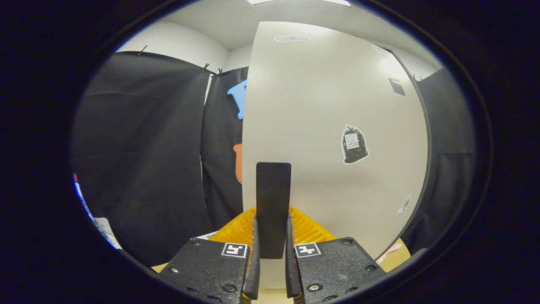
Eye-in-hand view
Q1. distance from pixel (321, 62) to the flat black door handle at (273, 207)?
1) 0.321 metres
2) 0.494 metres
3) 0.209 metres
4) 0.136 metres
A1. 3

Q2. distance from pixel (179, 119) to pixel (218, 123)?
1) 0.523 metres
2) 0.278 metres
A2. 2

Q3. distance from pixel (376, 178) to pixel (313, 203)?
1) 0.020 metres
2) 0.086 metres
3) 0.053 metres
4) 0.033 metres
A3. 2

Q4. distance from pixel (269, 194) to pixel (215, 141)?
1) 0.799 metres
2) 0.482 metres
A4. 1

